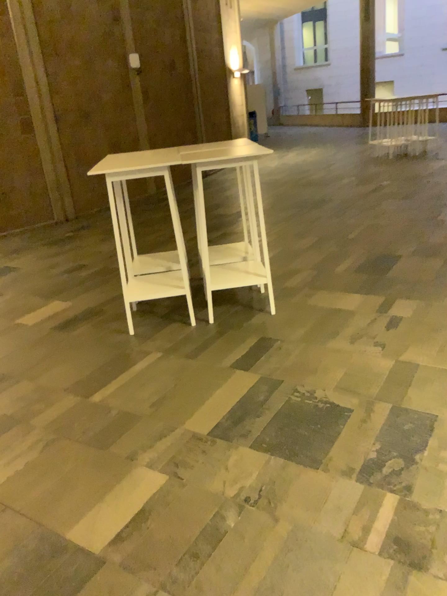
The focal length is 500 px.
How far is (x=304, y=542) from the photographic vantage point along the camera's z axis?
5.84 feet

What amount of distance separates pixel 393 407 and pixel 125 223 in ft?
7.90

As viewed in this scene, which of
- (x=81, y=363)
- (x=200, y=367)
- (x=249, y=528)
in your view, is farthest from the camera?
(x=81, y=363)

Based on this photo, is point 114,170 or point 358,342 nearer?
point 358,342

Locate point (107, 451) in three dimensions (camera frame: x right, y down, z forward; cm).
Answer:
(-55, 76, 237)

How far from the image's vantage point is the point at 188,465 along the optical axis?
7.29 feet

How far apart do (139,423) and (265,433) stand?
657 millimetres

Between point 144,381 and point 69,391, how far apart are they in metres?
0.44

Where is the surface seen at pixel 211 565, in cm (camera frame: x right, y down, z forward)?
(-4, 96, 173)

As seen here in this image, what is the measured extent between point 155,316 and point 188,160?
1.23 metres

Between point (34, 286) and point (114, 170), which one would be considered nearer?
point (114, 170)

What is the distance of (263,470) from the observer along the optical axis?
84.4 inches

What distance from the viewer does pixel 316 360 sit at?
2969mm

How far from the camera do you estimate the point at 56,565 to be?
1.81 meters

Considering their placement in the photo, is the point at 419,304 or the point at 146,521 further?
the point at 419,304

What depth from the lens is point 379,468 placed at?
6.83ft

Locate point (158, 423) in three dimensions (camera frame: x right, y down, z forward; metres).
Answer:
(-0.33, 0.68, 2.55)

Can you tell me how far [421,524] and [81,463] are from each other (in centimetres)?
147

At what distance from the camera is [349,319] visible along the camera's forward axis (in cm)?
344

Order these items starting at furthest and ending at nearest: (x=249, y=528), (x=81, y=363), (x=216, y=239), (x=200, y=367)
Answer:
(x=216, y=239)
(x=81, y=363)
(x=200, y=367)
(x=249, y=528)

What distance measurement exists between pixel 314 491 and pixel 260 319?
1.70 metres

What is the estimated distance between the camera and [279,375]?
9.40ft

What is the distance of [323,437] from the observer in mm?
2305
